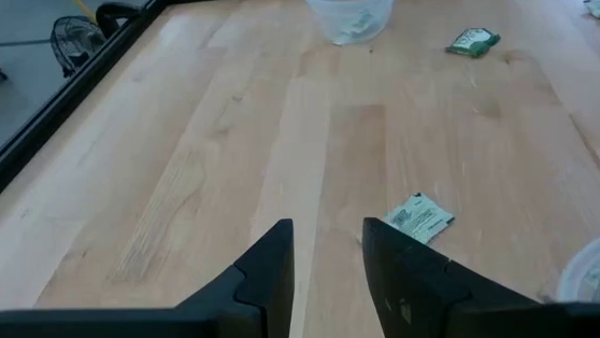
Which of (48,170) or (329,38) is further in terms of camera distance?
(329,38)

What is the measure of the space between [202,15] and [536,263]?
0.508 meters

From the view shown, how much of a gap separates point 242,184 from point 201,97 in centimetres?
14.2

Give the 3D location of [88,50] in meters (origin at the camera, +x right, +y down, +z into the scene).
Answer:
(-0.901, -0.507, 1.453)

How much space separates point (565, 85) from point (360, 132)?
0.581ft

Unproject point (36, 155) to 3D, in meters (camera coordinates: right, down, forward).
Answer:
(-0.269, -0.014, 0.346)

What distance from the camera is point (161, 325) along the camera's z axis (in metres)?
0.035

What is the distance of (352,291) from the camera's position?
0.206 m

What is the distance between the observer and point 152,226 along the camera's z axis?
0.262 metres

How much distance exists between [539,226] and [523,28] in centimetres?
24.7

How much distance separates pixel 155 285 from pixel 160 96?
0.230 meters

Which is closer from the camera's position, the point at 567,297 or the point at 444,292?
the point at 444,292

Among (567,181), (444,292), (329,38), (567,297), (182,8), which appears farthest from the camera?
(182,8)

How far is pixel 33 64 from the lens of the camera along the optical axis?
8.303 ft

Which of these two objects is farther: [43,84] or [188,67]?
[43,84]

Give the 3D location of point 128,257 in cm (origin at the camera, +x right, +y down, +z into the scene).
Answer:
(-12.3, 6.4, 24.6)

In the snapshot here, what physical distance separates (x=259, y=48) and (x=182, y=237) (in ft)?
0.848

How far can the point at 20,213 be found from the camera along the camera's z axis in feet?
0.959

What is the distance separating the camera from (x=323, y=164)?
0.278 meters

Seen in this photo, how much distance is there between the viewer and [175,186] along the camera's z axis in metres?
0.286

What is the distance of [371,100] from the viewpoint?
322 mm

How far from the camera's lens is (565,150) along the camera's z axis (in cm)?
25.1

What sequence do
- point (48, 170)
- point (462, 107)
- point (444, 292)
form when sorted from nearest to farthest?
1. point (444, 292)
2. point (462, 107)
3. point (48, 170)
